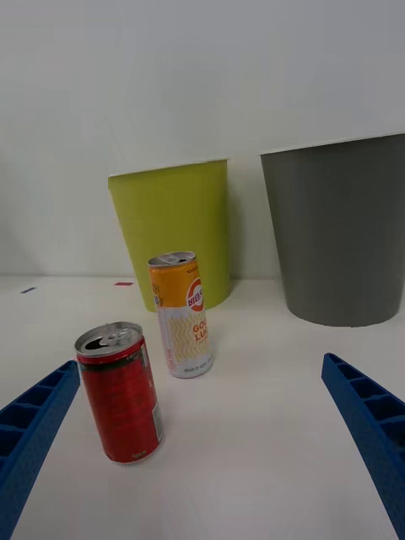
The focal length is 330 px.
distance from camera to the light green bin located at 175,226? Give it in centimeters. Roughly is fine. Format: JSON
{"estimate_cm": 48}

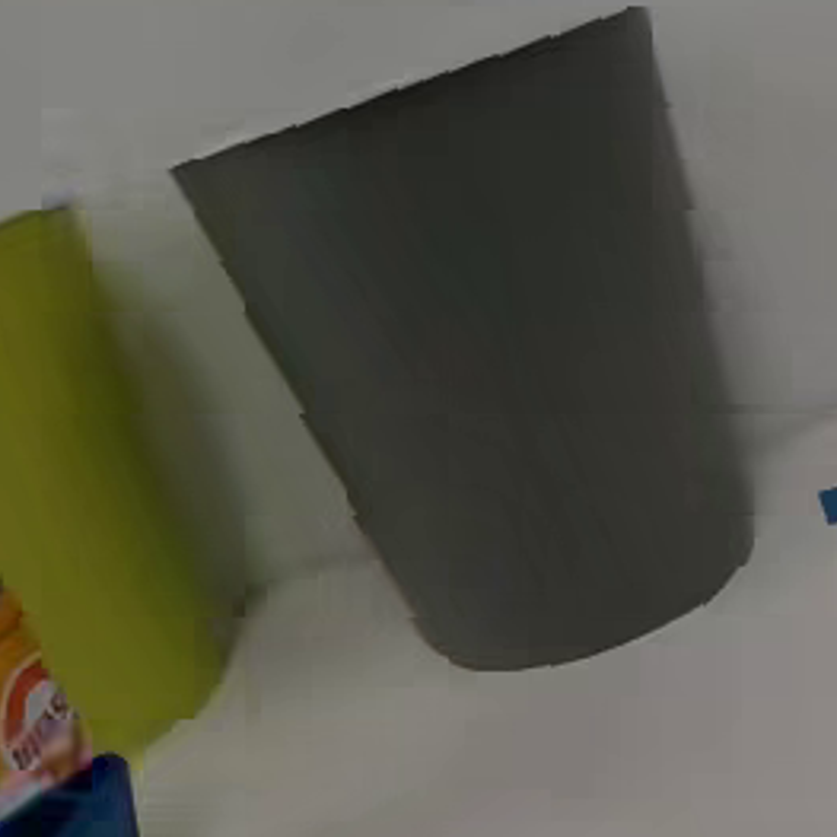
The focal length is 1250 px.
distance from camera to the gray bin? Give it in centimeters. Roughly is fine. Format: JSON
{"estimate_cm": 45}

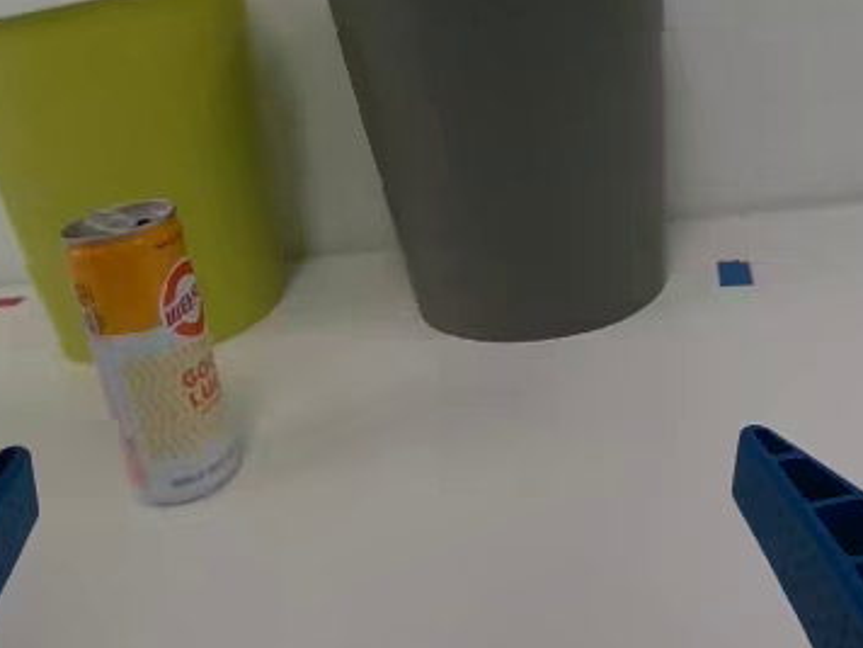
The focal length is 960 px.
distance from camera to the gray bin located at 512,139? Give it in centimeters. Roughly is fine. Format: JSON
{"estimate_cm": 50}

